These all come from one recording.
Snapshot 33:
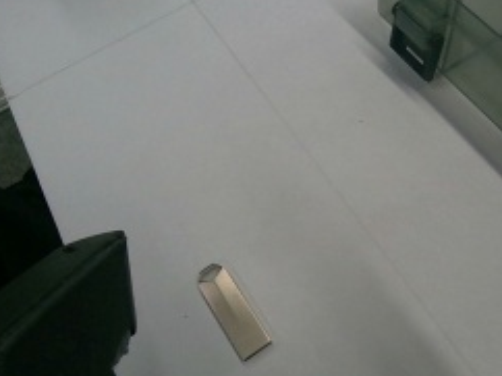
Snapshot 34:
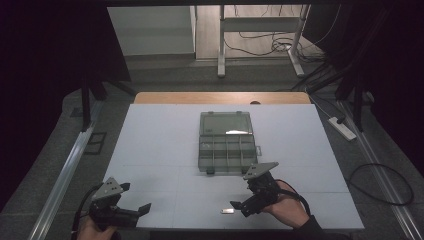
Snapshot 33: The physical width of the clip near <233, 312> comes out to 1.4 centimeters.
